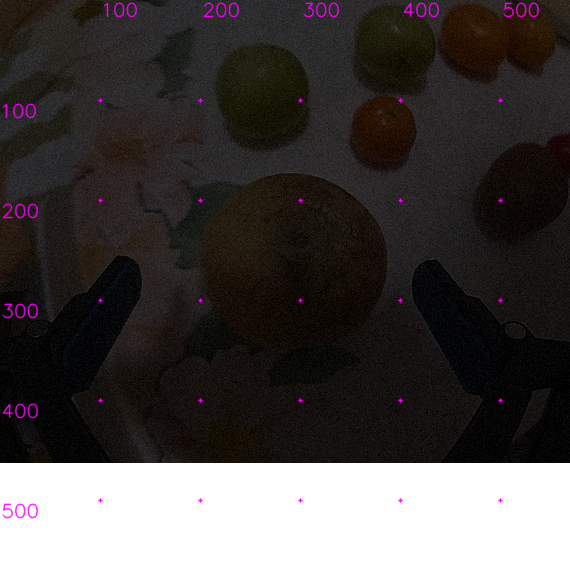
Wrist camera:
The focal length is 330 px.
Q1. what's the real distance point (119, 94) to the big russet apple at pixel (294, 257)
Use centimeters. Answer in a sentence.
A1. distance from point (119, 94) to the big russet apple at pixel (294, 257) is roughly 17.9 centimeters

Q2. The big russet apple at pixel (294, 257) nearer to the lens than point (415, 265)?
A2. yep

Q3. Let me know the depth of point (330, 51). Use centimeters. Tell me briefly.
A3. The camera's distance to point (330, 51) comes out to 20.2 centimeters.

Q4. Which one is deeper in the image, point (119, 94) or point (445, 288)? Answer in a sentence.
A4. Of point (445, 288) and point (119, 94), the one farther from the camera is point (119, 94).

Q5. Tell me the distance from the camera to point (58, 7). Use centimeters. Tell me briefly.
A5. The depth of point (58, 7) is 41.4 centimeters.

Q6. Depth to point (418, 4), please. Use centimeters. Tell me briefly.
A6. The camera is separated from point (418, 4) by 22.2 centimeters.

